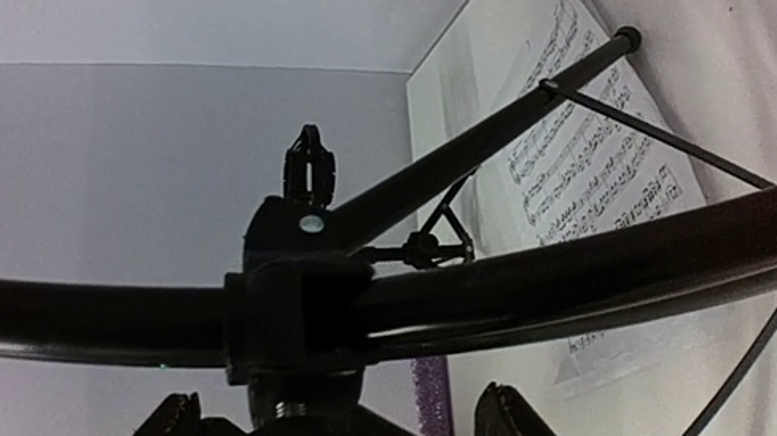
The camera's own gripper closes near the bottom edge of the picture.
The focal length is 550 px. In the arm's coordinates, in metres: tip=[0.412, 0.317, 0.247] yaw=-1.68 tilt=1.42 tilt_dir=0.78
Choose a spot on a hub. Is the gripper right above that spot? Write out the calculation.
Hub: pixel (296, 309)
Going straight down, the gripper lands at: (337, 421)
Offset right in the picture ≈ 0.006 m, ignoring height (the point only appears left of the landing spot because of the viewpoint)
Offset up in the picture ≈ 0.023 m
Picture right, in the arm's axes = (cos(yaw), sin(yaw)) = (cos(-1.68), sin(-1.68)) = (-0.109, -0.994)
Picture up, in the arm's axes = (-sin(yaw), cos(yaw)) = (0.994, -0.109)
Move = offset right · picture right + offset up · picture up = 0.006 · (-0.109, -0.994) + 0.023 · (0.994, -0.109) = (0.022, -0.008) m
Goal = tip + move = (0.412, 0.317) + (0.022, -0.008) = (0.434, 0.309) m
Length of the move = √(0.022² + (-0.008)²) = 0.023 m
Lined up (within 0.02 m)? 0.023 ≥ 0.02, so no
